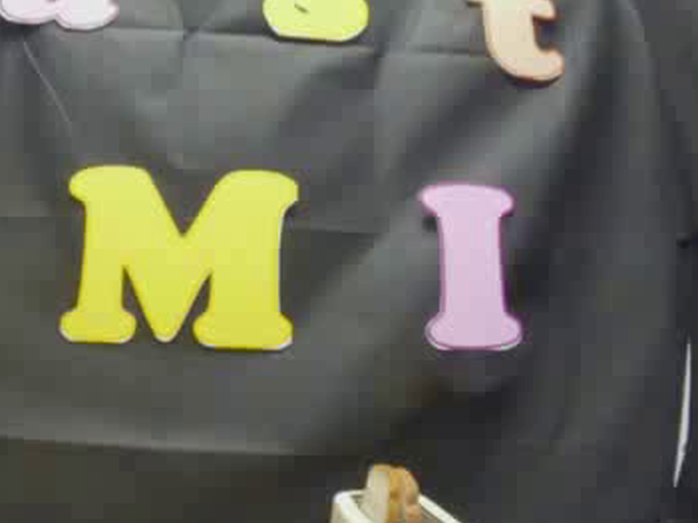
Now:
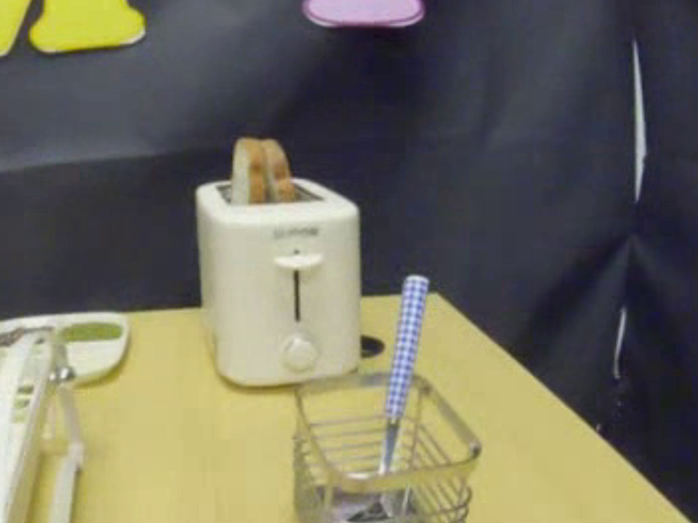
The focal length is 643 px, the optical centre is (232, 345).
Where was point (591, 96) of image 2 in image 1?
[645, 397]
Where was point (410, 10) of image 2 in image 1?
[512, 335]
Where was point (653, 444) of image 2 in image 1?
out of view
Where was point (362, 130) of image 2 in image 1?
[460, 439]
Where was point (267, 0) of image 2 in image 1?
[396, 319]
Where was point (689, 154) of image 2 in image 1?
out of view
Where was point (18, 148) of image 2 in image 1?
[174, 427]
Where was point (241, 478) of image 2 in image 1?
out of view
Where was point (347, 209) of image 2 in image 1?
out of view
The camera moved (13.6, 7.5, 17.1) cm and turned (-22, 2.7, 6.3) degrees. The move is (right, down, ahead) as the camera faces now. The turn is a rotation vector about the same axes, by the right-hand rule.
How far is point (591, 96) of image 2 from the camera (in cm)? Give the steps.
Same point in image 1: (645, 397)
Lens distortion: too large to triangulate
Depth by eye ≈ 73.5 cm
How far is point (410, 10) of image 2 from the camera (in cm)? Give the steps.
Same point in image 1: (512, 335)
Lens distortion: too large to triangulate
Depth by eye ≈ 70.6 cm
